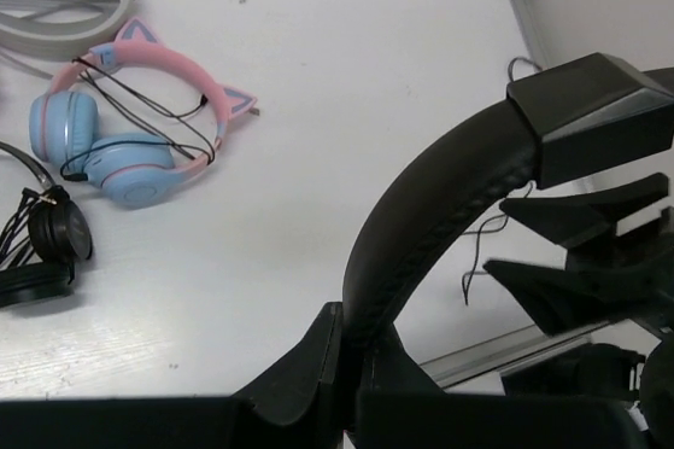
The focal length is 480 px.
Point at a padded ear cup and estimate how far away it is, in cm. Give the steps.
Location: (63, 116)
Opposite edges: (63, 92), (63, 163)
Size in the image = 163 − 92 = 71 px
Physical size ≈ 7.2 cm
Distance from the camera = focal length × physical size / size in the image = 480 × 7.2 / 71 = 48.7 cm
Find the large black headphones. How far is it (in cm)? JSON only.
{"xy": [591, 115], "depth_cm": 8.3}
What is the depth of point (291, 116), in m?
0.65
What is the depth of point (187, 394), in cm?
51.6
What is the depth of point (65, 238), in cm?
44.6
